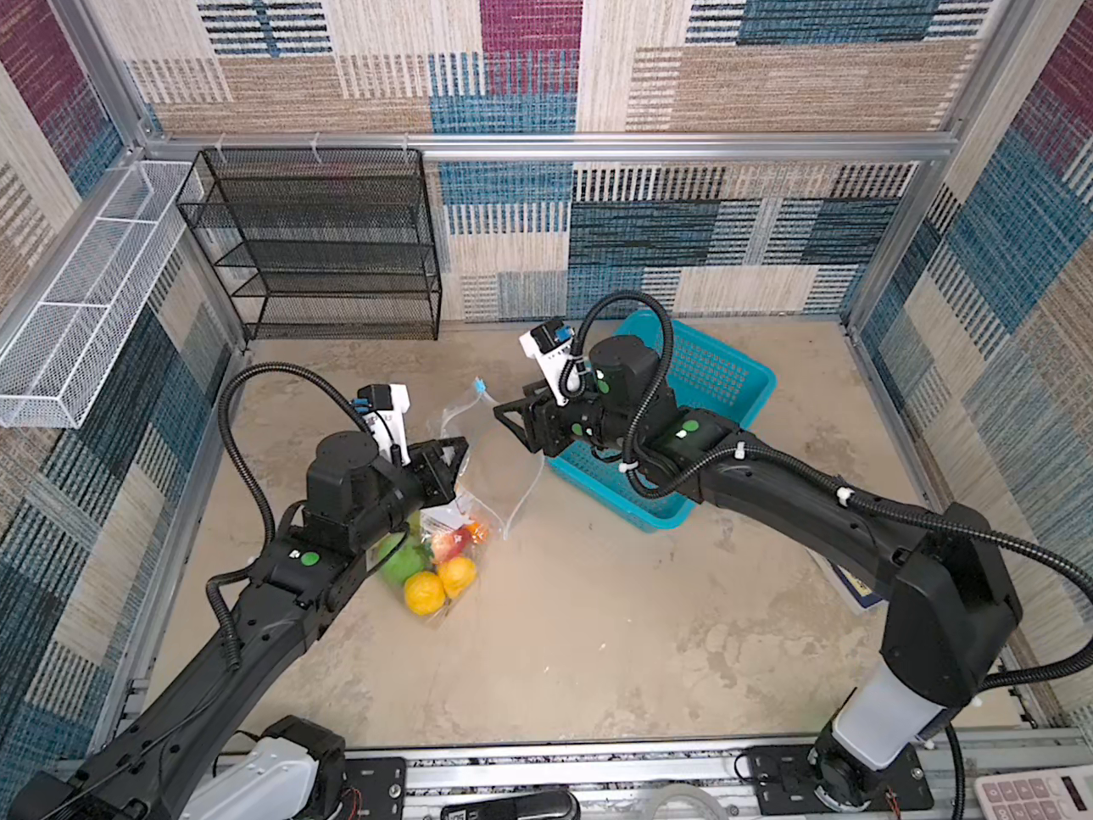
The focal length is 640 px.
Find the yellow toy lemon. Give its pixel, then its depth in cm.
(459, 574), 87.7 cm
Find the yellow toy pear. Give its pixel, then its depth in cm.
(425, 589), 85.3 cm
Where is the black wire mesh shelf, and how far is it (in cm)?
(315, 243), 112.4 cm
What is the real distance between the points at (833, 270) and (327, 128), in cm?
90.8
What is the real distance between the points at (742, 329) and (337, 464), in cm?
89.7
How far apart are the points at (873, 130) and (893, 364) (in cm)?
41.5
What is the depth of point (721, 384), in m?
1.07
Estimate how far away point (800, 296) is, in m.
1.23
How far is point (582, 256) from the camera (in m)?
1.15
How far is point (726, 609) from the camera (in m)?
0.89
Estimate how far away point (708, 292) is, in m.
1.23
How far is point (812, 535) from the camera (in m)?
0.53
